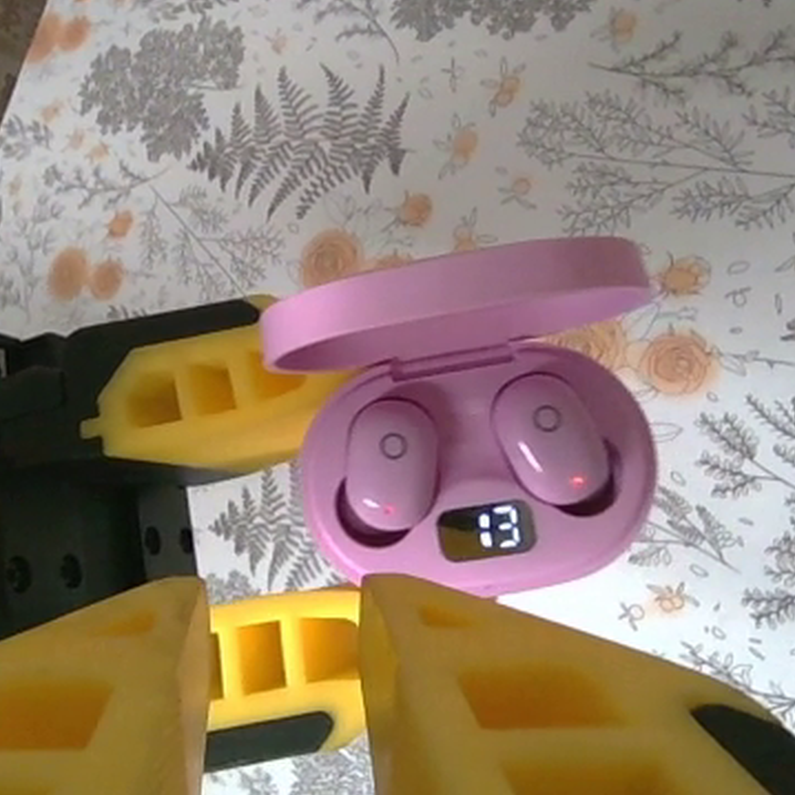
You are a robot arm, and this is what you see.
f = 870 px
### Which way sideways should the earbud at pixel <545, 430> move so that it sits halfway across the photo horizontally?
left

### Quick question: up or down in the image to get the gripper closer to the case at pixel <486, 306>?
up

### Please indicate whether the case at pixel <486, 306> is to the right or left of the gripper jaws in the image.
right

### With the case at pixel <486, 306> as the reference, is the earbud down or up on screen?
down

